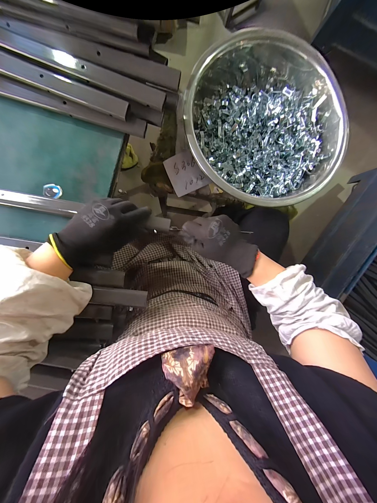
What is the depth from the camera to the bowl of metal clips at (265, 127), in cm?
42.6
